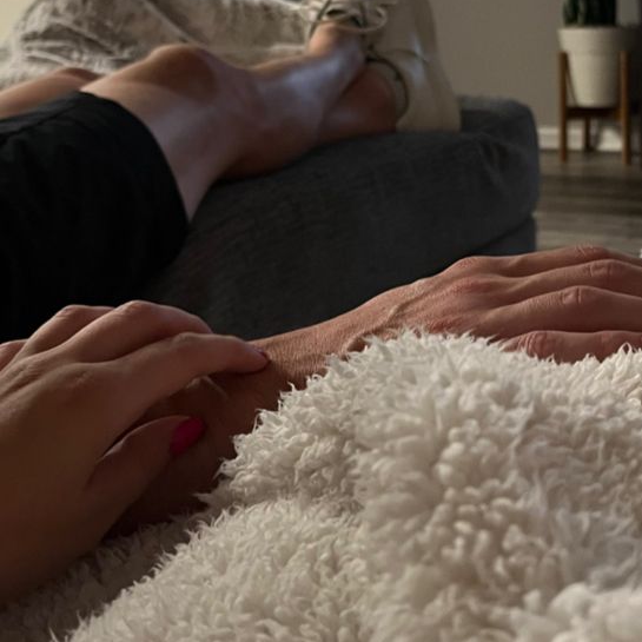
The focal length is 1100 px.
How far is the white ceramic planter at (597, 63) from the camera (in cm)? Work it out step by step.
Edge pixels: (592, 27), (592, 109)
Actual size: about 29.3 cm
Apparent size = 109 - 27 = 82 px
Depth = focal length * actual size / apparent size = 1100 * 29.3 / 82 = 393.0 cm
